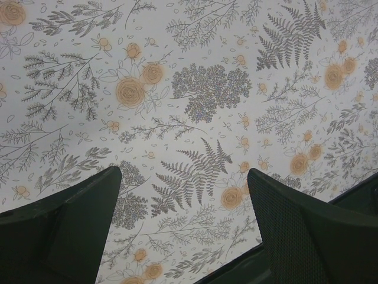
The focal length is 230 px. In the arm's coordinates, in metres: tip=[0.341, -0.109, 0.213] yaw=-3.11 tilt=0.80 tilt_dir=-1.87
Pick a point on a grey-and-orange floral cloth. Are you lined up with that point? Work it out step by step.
Grey-and-orange floral cloth: at (195, 89)
Spot straight below the gripper: (140, 140)
Error right in the image ~ 0.082 m
Error up in the image ~ 0.074 m
Image right, in the arm's axes = (cos(yaw), sin(yaw)) = (cos(-3.11), sin(-3.11)) = (-1.000, -0.032)
Image up, in the arm's axes = (-sin(yaw), cos(yaw)) = (0.032, -1.000)
Move = error right * image right + error up * image up = 0.082 * (-1.000, -0.032) + 0.074 * (0.032, -1.000) = (-0.080, -0.077) m
New position = tip + move = (0.341, -0.109) + (-0.080, -0.077) = (0.261, -0.186) m
Distance to move = sqrt((-0.080)**2 + (-0.077)**2) = 0.111 m
Lined up (within 0.02 m)? 0.111 >= 0.02, so no
